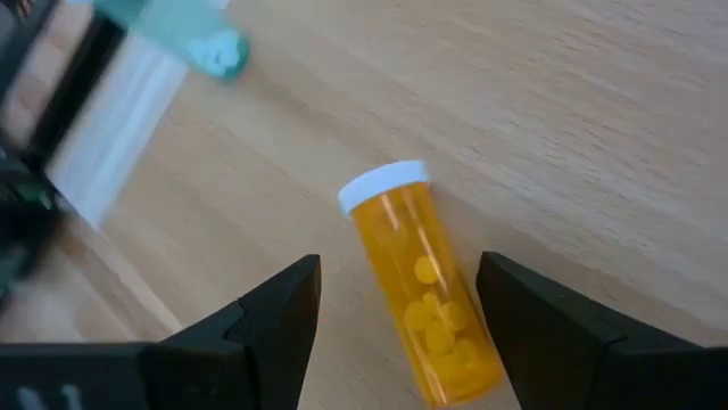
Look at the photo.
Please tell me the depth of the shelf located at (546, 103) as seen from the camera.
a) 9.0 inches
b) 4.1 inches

b)

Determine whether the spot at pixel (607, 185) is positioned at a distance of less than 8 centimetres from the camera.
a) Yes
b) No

b)

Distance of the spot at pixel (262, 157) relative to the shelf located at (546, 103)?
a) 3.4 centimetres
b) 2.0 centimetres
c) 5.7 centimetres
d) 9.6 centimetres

d)

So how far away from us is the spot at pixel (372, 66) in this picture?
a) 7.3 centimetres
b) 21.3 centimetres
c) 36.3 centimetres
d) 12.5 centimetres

d)

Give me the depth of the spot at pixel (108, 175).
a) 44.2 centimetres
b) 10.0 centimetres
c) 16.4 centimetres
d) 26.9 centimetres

c)

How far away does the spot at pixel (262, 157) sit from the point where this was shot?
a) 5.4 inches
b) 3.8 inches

a)

